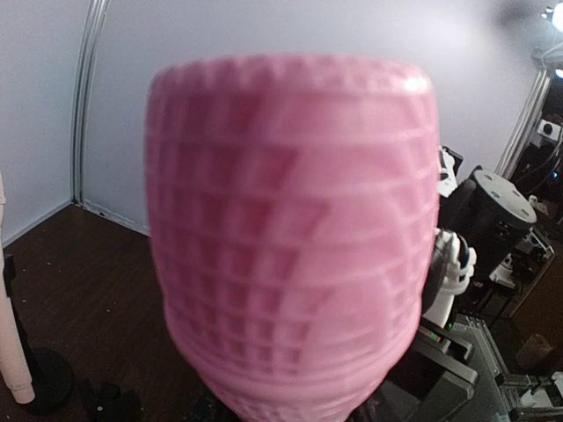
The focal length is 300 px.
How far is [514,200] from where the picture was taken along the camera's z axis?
0.165m

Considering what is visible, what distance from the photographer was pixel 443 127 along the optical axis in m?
0.541

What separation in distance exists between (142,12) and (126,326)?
0.662 meters

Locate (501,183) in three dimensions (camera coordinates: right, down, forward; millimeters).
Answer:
(160, -28, 182)

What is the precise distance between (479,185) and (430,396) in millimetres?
132

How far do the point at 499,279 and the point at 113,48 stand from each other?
5.079ft

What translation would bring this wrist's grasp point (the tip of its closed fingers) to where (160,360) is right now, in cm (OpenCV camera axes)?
(-20.9, 17.4, 31.8)

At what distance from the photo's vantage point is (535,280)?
7.064 feet

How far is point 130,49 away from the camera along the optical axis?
0.543 metres

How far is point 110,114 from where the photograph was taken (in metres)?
0.616

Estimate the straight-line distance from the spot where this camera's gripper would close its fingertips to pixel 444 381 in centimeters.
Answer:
8.3

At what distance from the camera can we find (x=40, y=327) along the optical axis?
355mm

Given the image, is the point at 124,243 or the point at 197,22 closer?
the point at 197,22

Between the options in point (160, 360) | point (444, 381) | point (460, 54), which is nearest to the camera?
point (444, 381)

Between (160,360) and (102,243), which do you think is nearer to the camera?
(160,360)

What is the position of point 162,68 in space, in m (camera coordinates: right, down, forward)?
(-0.283, -0.339, 0.561)

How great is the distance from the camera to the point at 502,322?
2.154 m

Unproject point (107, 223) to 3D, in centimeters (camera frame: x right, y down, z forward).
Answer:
(-45.8, 0.9, 65.4)

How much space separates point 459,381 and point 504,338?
2.697 m

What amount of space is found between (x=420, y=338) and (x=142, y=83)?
2.324 ft

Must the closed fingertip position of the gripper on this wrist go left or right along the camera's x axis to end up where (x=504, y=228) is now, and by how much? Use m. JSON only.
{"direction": "right", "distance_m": 0.134}

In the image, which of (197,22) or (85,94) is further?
(85,94)

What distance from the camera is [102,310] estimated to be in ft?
1.457

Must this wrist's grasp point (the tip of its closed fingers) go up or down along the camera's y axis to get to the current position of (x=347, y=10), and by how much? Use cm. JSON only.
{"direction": "up", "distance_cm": 45.8}

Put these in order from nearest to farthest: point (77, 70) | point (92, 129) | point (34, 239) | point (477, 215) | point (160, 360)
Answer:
point (477, 215)
point (160, 360)
point (34, 239)
point (77, 70)
point (92, 129)

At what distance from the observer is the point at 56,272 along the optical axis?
46.5cm

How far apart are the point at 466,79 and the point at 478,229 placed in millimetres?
503
